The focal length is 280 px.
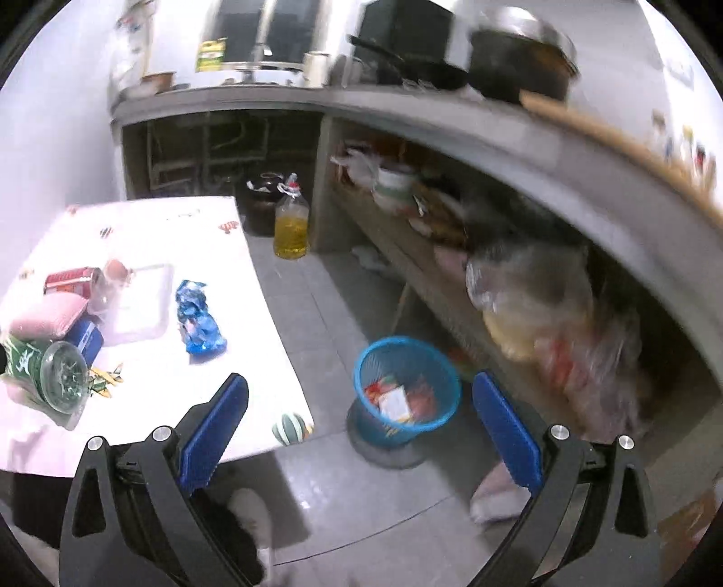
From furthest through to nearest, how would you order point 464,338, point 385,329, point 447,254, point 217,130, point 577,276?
point 217,130, point 385,329, point 447,254, point 464,338, point 577,276

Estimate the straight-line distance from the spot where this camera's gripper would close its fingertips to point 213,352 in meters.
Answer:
0.20

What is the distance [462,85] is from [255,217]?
3.632 ft

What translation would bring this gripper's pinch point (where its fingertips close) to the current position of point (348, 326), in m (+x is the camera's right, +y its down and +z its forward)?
(-0.039, 0.069, 0.875)

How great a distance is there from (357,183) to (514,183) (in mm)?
811

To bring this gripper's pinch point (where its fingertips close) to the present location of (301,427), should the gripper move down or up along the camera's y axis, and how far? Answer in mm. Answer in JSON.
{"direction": "down", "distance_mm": 79}

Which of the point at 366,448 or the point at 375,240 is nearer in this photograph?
the point at 366,448

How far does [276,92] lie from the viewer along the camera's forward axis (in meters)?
0.94

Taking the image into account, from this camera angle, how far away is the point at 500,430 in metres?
0.08

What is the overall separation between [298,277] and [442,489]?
0.96 metres

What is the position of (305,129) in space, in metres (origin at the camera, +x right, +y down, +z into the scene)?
(-0.307, -0.964, 1.378)

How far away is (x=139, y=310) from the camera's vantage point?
277 millimetres

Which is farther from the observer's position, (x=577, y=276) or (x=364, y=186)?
(x=364, y=186)

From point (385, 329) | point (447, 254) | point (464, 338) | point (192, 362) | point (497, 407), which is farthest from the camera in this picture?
point (385, 329)

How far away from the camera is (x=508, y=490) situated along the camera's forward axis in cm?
46.7

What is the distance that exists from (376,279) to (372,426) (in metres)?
0.76

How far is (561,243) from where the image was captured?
0.62 m

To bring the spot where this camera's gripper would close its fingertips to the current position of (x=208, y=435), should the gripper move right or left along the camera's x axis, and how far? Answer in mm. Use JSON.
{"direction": "left", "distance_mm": 48}

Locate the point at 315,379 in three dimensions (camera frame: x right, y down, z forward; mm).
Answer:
(-131, 247, 808)

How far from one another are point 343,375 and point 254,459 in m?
0.38

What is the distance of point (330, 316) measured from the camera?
102.6 centimetres

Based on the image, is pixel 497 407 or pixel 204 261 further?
pixel 204 261

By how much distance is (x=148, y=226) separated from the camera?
0.43m

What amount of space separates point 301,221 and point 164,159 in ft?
3.41

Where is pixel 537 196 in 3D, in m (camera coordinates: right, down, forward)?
(0.250, -0.141, 0.313)

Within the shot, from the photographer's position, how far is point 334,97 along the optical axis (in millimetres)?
779

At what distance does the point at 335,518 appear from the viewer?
496 mm
